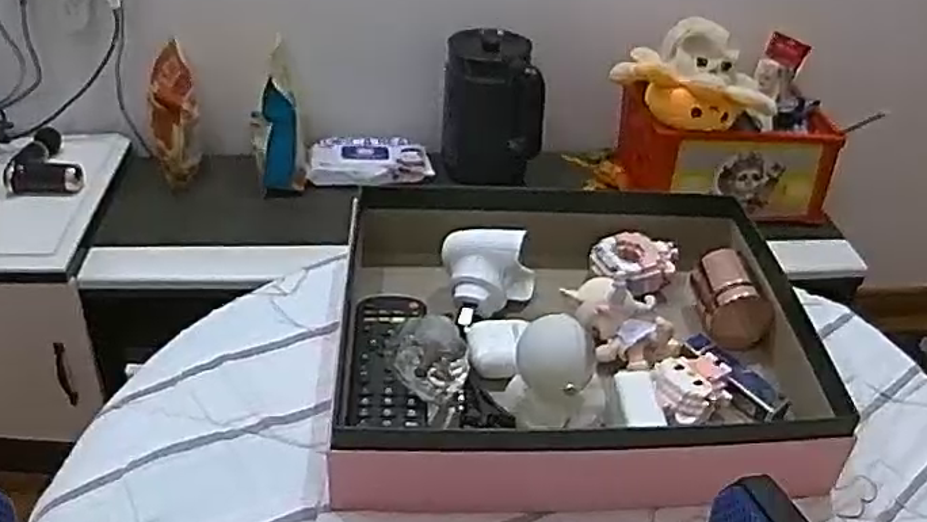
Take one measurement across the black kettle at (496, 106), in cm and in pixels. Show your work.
True size ≈ 15.1 cm
Edges: (444, 105), (542, 108)
Apparent size = √((542 - 444)² + (108 - 105)²) = 98 px
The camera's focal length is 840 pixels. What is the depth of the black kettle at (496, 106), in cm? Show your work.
Depth = focal length · true size / apparent size = 840 · 15.1 / 98 = 129.4 cm
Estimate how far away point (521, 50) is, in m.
1.217
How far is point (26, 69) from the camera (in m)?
1.328
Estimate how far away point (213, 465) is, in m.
0.438
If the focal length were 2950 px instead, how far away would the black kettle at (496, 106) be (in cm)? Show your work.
Depth = focal length · true size / apparent size = 2950 · 15.1 / 98 = 454.5 cm
